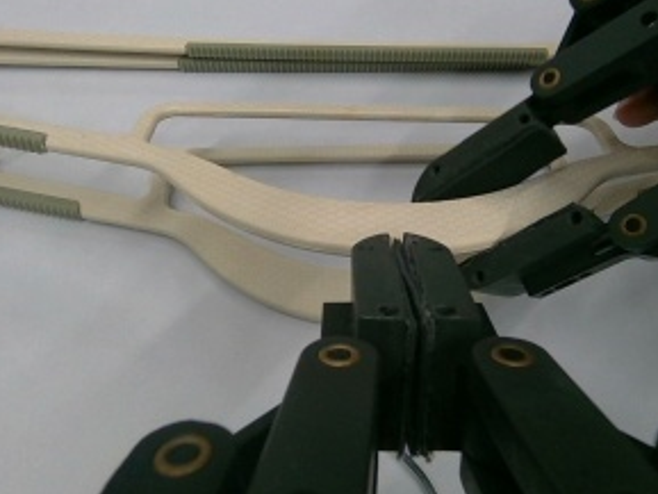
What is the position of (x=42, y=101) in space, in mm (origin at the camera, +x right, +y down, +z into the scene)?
(-116, -59, 202)

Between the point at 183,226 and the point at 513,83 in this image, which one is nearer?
the point at 183,226

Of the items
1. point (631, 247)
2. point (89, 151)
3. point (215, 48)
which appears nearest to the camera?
point (631, 247)

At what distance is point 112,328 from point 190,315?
2.5 cm

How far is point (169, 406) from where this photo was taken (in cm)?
14.9

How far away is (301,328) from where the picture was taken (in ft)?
0.524

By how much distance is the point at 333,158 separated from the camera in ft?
0.614

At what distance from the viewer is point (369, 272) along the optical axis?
89 mm

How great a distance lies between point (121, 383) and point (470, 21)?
0.678ft

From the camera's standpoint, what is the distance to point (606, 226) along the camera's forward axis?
0.108 m

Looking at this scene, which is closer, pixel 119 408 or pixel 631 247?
pixel 631 247

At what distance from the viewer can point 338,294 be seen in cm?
16.1

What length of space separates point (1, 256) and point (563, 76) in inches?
7.23

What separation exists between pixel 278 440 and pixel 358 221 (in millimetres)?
63

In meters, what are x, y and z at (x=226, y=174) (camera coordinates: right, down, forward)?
(-0.025, -0.018, 0.120)

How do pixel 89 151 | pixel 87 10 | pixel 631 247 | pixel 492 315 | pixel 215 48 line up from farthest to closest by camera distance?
pixel 87 10 → pixel 215 48 → pixel 492 315 → pixel 89 151 → pixel 631 247

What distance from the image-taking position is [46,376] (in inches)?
6.03

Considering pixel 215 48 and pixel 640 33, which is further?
pixel 215 48

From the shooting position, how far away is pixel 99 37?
21.2cm

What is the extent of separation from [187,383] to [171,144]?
0.093m

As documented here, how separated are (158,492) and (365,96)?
17.9 cm

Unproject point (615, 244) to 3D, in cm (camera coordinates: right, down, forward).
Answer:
(6.3, 0.0, 10.5)

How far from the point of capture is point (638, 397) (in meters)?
0.150
